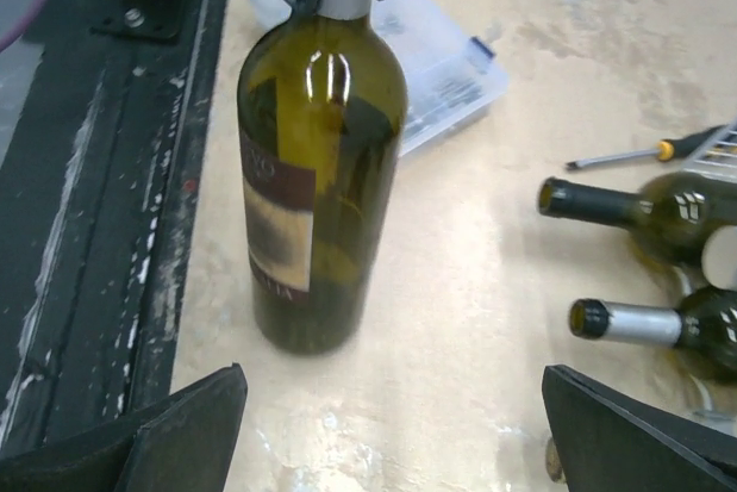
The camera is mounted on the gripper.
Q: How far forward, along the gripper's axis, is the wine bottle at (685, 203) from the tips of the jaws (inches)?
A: The wine bottle at (685, 203): 8.8 inches.
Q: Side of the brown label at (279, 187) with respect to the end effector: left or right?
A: It's left for the brown label at (279, 187).
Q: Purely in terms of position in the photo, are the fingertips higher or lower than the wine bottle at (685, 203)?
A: The fingertips are lower in the photo.
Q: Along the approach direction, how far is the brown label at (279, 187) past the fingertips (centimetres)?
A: 10.0 centimetres ahead.
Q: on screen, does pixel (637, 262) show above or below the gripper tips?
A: Pixel (637, 262) appears above the gripper tips in the image.
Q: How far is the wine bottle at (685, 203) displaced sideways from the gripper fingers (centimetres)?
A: Best guess: 21.8 centimetres to the right.
